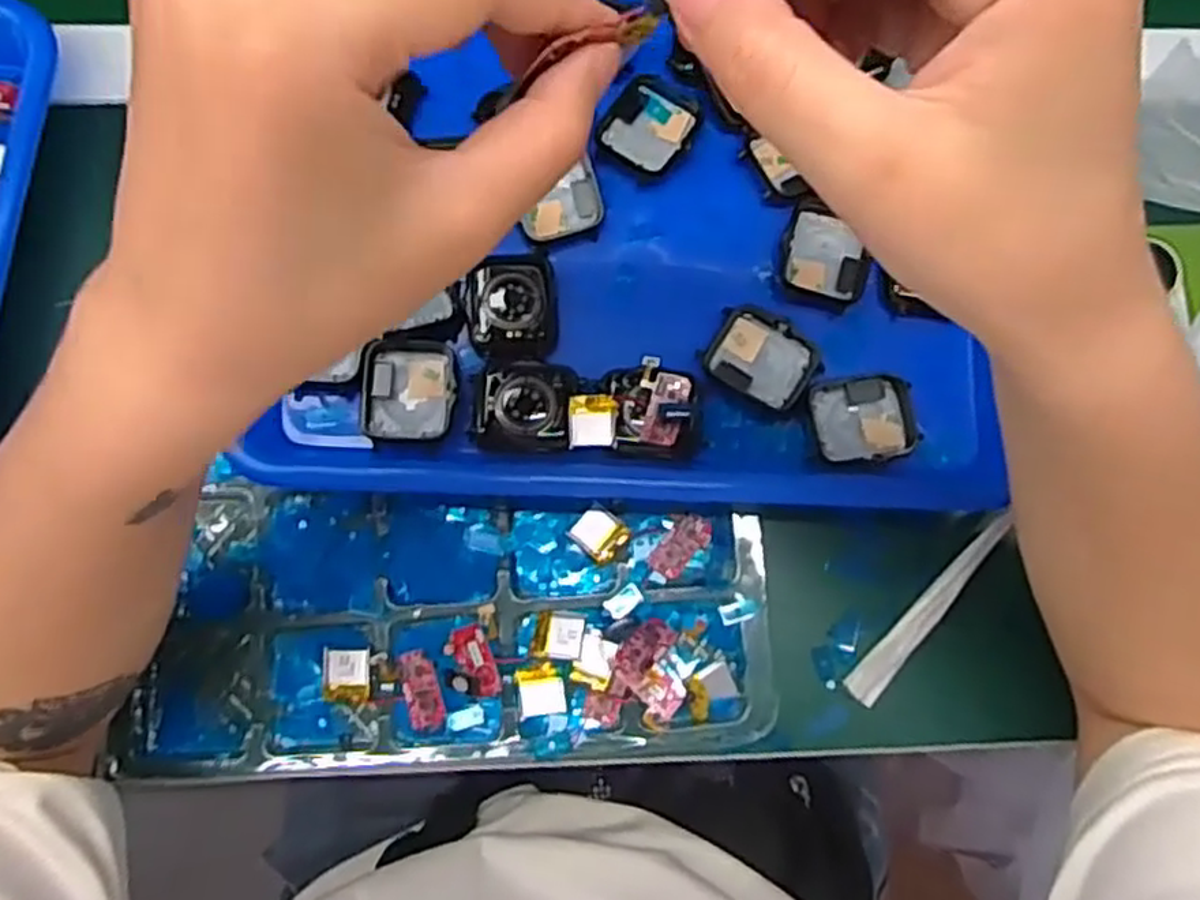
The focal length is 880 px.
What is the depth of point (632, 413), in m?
0.35
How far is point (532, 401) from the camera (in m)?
0.35
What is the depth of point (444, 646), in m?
0.35
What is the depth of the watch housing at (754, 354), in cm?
36.5
